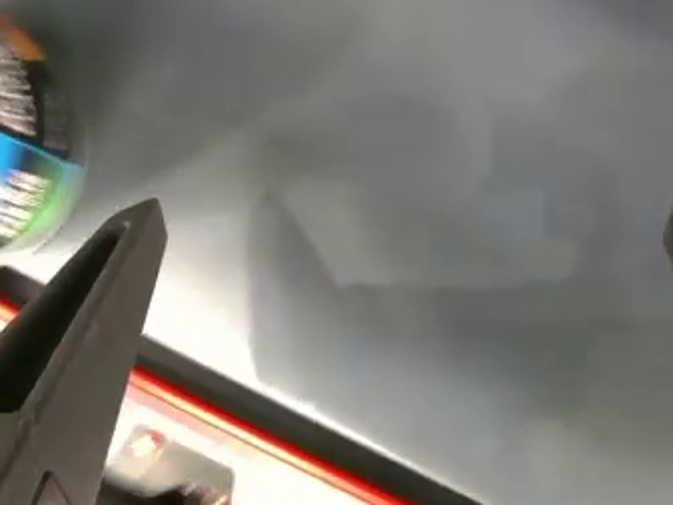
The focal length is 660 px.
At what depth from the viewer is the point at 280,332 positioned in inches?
6.44

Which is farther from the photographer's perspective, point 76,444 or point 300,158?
point 300,158

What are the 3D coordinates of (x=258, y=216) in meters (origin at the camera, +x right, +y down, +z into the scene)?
(-0.019, -0.009, 0.166)

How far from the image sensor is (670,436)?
162mm

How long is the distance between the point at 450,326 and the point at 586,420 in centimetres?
4.1

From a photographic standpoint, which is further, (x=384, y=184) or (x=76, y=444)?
(x=384, y=184)

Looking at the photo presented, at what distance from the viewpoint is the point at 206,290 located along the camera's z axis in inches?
6.51

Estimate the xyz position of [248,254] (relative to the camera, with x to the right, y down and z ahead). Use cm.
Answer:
(-2.2, 0.0, 16.5)

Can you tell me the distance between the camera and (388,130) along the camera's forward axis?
0.552 feet

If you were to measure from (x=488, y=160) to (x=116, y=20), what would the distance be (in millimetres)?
102

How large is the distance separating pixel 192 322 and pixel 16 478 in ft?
0.305

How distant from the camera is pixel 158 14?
6.73 inches

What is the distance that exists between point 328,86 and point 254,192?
0.033 meters

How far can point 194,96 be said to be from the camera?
0.169 meters

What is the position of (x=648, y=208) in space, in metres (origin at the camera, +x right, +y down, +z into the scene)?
(0.081, -0.011, 0.167)

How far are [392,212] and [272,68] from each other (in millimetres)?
48

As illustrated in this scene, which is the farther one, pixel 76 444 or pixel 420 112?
pixel 420 112

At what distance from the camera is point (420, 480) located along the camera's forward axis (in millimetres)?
163

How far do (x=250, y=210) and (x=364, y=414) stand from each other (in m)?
0.058

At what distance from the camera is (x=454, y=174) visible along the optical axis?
0.549ft

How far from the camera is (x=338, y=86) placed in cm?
16.9
